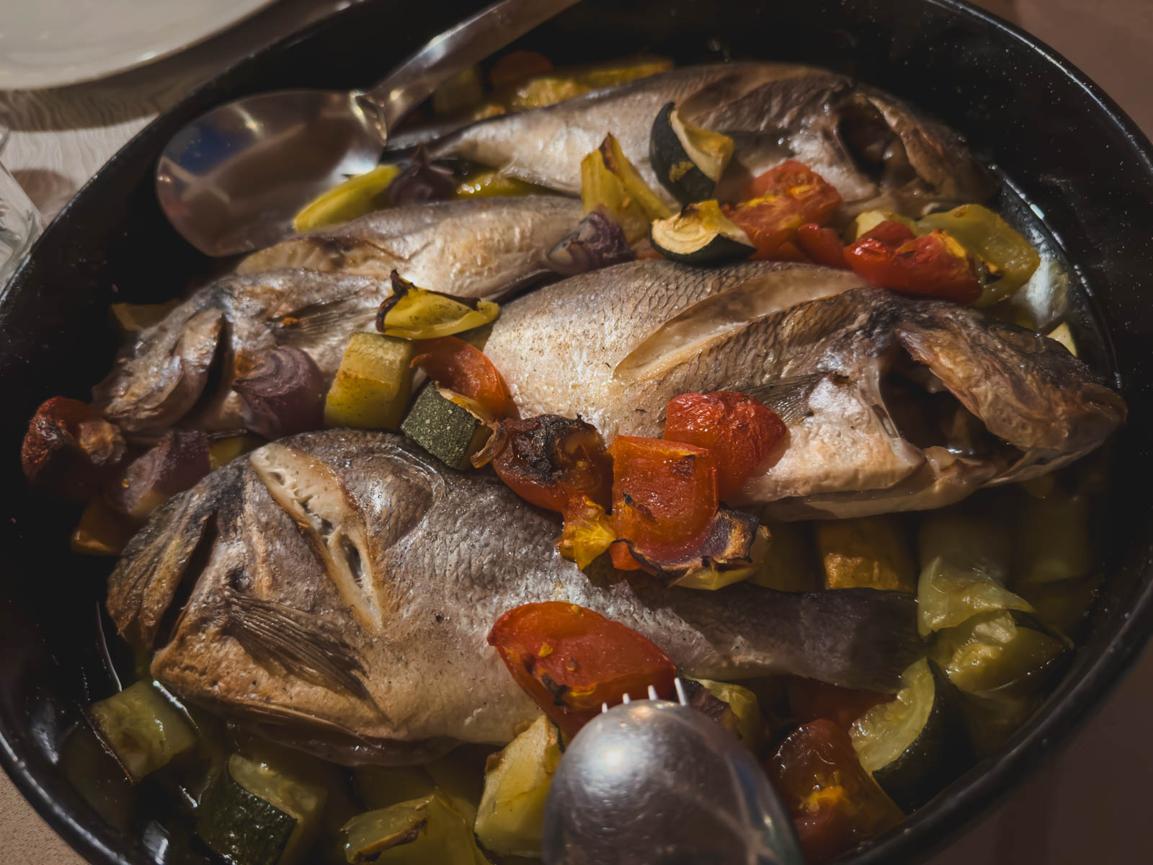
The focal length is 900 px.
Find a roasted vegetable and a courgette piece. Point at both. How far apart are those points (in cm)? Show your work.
Roasted vegetable: at (578, 661), depth ≈ 24.9 cm
Courgette piece: at (914, 737), depth ≈ 25.6 cm
Gap across the image ≈ 9.8 cm
Depth gap = 25.6 - 24.9 = 0.7 cm
Straight-line distance = sqrt(gap across the image^2 + depth gap^2) = sqrt(9.8^2 + 0.7^2) = 9.8 cm
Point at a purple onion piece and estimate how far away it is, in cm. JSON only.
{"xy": [161, 473], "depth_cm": 32.4}
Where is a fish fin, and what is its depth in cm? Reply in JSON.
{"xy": [293, 643], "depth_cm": 26.9}
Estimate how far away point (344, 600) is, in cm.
27.4
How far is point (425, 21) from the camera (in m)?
0.415
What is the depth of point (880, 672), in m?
0.275
